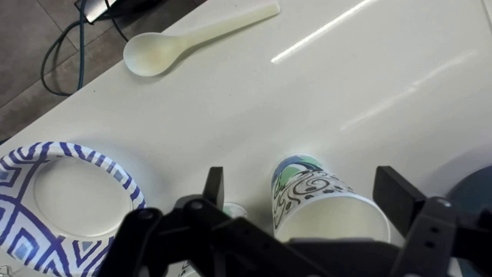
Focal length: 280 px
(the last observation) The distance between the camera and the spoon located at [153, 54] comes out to 0.255m.
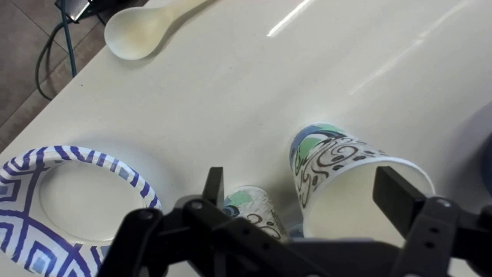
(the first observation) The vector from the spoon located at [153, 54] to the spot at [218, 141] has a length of 0.104m.
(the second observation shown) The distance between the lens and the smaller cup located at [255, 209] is 0.252m.
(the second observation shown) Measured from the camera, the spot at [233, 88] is 0.257m away.
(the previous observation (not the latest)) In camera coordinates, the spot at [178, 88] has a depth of 0.275m.
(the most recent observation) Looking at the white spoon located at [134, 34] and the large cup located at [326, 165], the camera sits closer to the large cup.
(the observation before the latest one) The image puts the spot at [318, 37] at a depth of 0.267m.
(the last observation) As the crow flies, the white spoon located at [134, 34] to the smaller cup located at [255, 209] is 0.178m.
